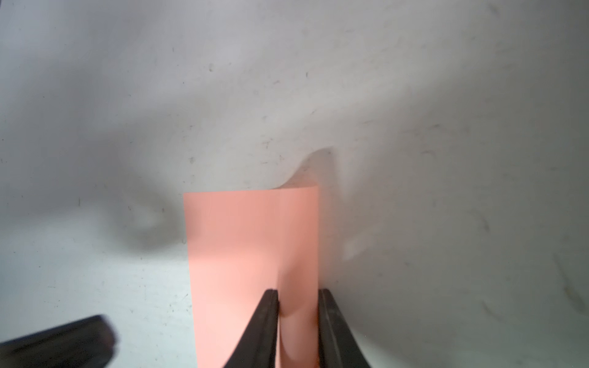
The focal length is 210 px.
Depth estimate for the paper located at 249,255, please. approx. 107 millimetres
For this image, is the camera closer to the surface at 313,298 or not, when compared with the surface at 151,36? yep
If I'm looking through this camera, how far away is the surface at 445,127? approx. 75 millimetres
